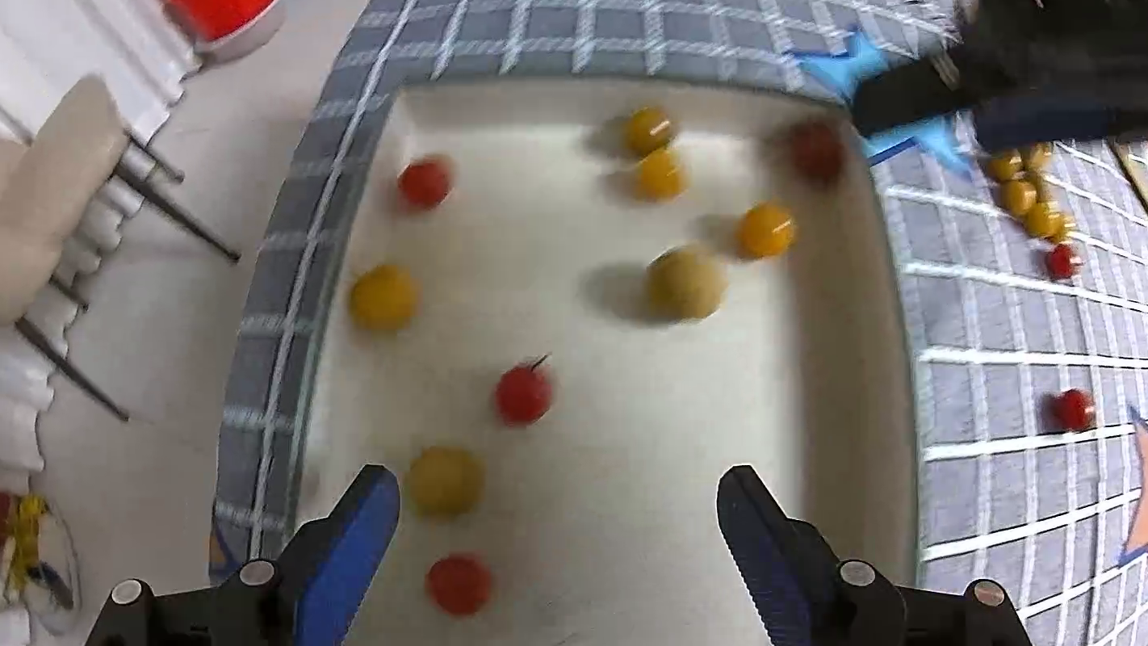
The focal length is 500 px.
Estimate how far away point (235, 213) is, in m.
0.918
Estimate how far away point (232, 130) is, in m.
1.011
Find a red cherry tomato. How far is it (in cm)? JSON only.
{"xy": [460, 583], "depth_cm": 14.7}
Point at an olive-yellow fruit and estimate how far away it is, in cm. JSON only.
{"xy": [684, 280], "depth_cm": 16.7}
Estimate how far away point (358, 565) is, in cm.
8.7
